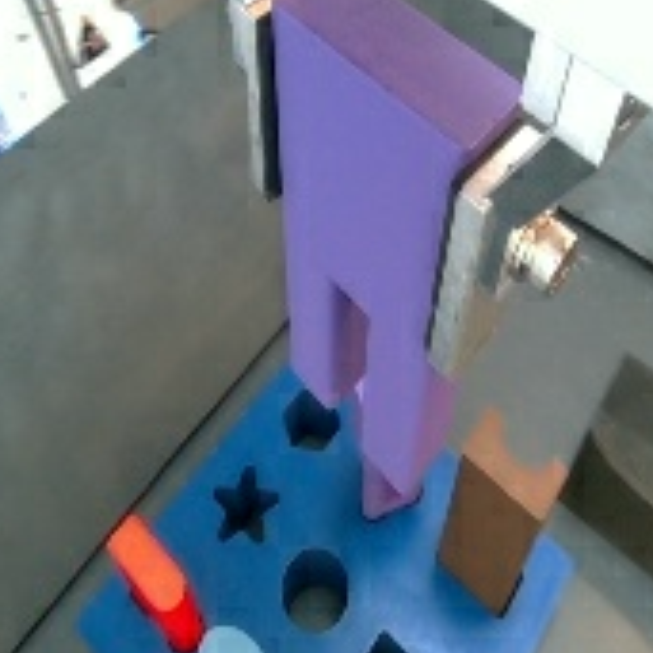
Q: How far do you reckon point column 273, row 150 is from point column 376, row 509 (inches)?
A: They're about 10.4 in apart.
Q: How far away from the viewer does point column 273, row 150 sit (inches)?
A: Somewhere near 6.2 in.
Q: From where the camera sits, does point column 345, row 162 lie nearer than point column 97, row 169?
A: yep
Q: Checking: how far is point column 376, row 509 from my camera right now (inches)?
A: It's about 15.2 in away.
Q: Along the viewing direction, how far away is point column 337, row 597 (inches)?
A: Somewhere near 16.3 in.
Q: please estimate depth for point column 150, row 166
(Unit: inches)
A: About 18.6 in.
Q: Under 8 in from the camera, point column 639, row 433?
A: nope
